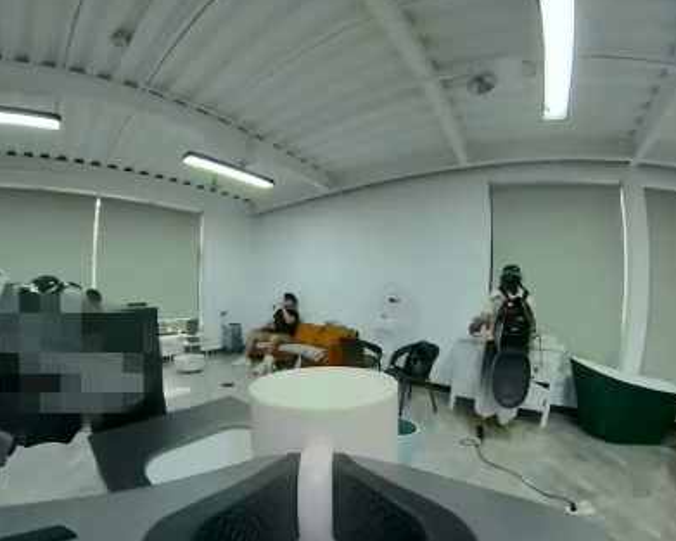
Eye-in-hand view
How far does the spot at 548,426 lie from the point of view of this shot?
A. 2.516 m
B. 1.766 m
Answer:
B
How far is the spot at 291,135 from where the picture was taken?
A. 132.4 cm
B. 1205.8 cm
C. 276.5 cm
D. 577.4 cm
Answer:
C
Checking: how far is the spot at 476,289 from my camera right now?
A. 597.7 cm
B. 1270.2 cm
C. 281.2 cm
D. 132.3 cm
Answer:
C
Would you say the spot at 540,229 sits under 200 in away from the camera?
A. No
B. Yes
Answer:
B
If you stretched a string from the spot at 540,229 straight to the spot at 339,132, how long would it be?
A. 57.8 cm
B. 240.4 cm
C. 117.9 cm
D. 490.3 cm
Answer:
B
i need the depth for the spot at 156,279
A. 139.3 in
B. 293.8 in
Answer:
A
